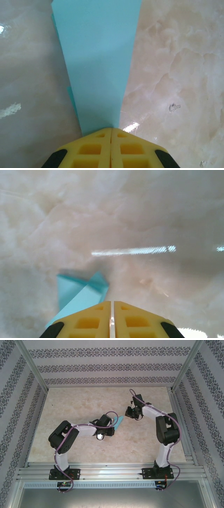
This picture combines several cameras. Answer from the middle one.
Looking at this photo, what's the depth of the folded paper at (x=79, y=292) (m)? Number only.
0.16
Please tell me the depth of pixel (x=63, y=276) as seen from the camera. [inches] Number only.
7
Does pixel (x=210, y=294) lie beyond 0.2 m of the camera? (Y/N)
N
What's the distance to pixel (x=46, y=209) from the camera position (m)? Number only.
0.17
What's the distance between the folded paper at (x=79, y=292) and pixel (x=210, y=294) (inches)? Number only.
5
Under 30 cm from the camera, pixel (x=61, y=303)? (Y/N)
Y
